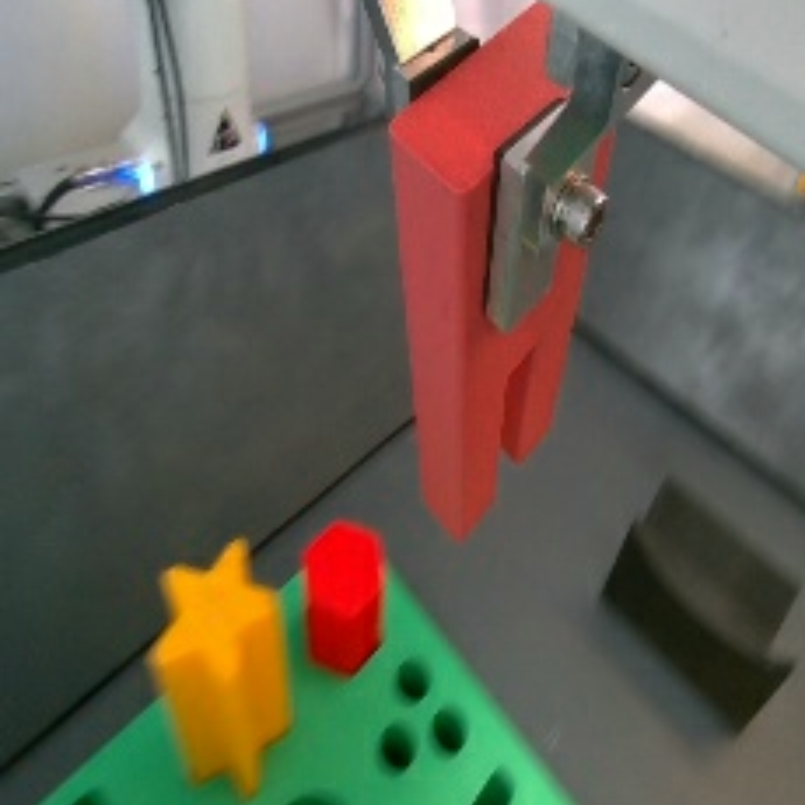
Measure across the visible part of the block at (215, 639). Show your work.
Actual size ≈ 10.6 cm
Endpoints: (190, 569), (261, 767)
Size in the image = √((261 − 190)² + (767 − 569)²) = 210 px
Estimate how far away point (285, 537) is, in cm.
44.6
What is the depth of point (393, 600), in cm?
37.2
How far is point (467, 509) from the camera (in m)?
0.212
